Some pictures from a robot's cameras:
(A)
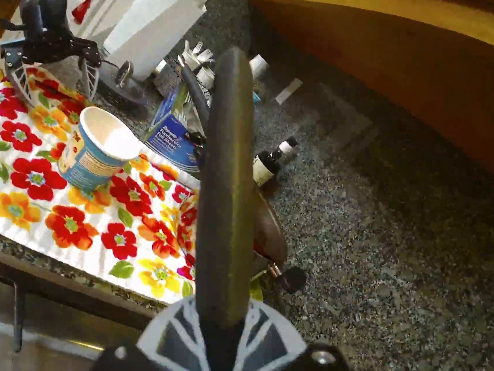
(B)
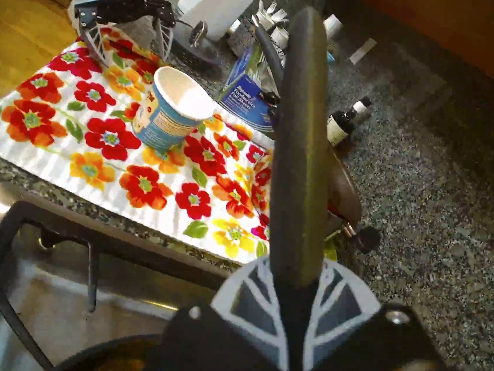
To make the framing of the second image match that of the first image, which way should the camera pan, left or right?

right

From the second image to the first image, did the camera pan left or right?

right

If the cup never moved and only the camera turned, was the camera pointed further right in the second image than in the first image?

no

